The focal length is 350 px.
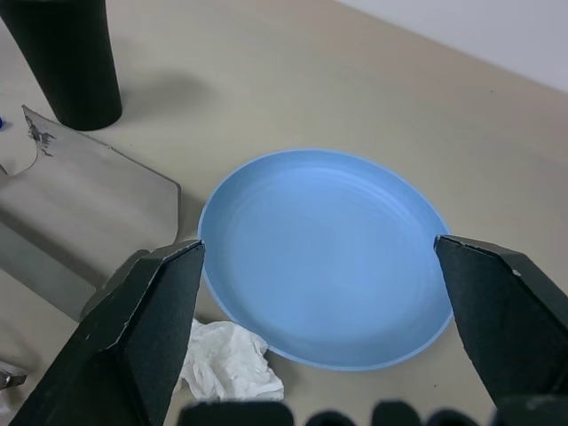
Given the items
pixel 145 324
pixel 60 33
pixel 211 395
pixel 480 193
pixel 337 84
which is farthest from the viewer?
pixel 337 84

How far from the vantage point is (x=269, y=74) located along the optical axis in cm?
42.2

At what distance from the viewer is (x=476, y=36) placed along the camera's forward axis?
51.4 centimetres

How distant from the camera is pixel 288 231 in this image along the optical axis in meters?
0.275

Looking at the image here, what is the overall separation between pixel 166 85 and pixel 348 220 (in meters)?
0.249

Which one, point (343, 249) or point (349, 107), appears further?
point (349, 107)

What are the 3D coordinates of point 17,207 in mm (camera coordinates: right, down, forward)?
(-193, -4, 254)

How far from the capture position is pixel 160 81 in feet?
1.253

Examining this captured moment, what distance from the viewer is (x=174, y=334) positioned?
0.262 ft

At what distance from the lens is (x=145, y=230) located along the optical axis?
260 mm

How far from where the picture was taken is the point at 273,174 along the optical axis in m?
0.298

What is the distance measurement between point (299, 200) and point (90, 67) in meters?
0.196

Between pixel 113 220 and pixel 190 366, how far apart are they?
0.415 ft

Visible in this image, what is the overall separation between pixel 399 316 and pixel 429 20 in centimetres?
49.2

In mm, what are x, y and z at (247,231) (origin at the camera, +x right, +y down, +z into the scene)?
(-25, 14, 270)

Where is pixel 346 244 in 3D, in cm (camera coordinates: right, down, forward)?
(5.3, 2.5, 27.5)

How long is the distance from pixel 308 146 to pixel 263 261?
144 millimetres

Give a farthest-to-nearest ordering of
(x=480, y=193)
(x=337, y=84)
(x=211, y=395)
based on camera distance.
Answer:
(x=337, y=84), (x=480, y=193), (x=211, y=395)

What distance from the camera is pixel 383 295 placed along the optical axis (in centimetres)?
25.2

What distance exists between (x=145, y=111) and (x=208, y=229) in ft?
0.561

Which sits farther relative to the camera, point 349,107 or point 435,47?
point 435,47

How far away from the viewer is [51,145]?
10.54 inches

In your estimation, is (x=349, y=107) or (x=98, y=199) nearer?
(x=98, y=199)
